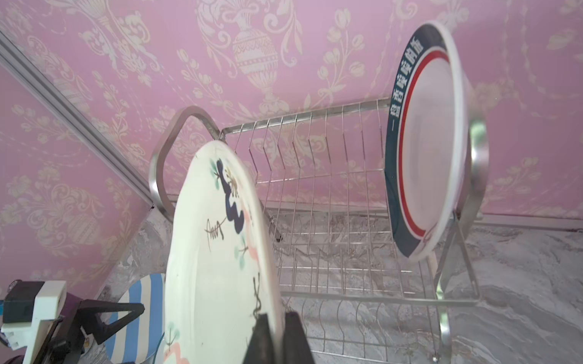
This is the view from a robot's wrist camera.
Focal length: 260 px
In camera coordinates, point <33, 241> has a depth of 0.621 m.
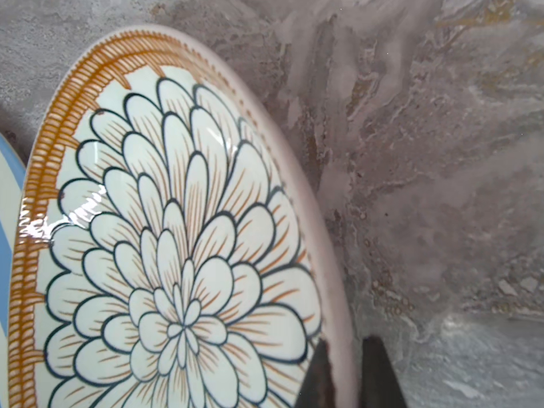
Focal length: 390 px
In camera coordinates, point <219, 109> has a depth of 0.141 m.
